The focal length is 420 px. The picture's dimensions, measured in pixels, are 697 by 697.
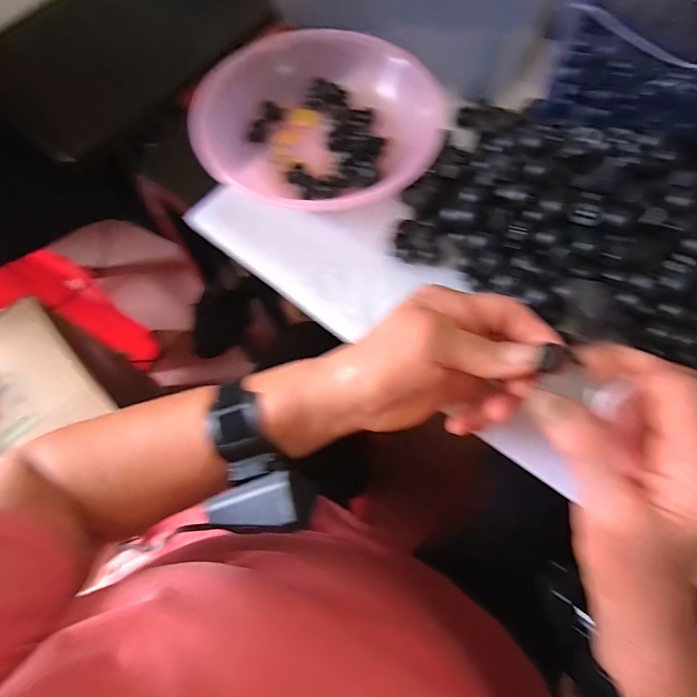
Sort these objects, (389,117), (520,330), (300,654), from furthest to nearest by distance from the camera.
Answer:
(389,117) > (520,330) > (300,654)

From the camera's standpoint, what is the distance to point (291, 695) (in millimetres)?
186

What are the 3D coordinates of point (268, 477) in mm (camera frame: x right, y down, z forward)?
(-48, 78, 255)

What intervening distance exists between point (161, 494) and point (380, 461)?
0.599 m

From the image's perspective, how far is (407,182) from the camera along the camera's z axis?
0.319 metres

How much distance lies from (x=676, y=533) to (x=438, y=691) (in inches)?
6.20

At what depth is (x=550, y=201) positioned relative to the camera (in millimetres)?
288

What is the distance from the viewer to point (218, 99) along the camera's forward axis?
348 mm

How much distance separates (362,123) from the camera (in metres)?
0.370

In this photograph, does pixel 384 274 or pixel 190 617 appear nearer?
pixel 190 617

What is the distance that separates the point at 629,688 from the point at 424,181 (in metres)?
0.331

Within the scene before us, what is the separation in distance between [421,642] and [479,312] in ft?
0.728

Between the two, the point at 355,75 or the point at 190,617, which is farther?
the point at 355,75

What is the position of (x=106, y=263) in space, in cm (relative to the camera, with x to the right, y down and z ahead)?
(-48.8, -17.1, 85.2)

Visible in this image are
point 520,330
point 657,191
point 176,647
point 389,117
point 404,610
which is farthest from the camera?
point 389,117

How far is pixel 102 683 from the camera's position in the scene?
163mm

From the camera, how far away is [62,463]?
27.4 cm

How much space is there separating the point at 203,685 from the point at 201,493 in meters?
0.113

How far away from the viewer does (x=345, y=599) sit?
10.85 inches

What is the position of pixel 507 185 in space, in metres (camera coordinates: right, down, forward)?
(0.115, -0.118, 0.305)

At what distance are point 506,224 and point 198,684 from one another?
1.032ft

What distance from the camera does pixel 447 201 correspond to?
1.063 feet

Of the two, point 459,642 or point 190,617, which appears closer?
point 190,617
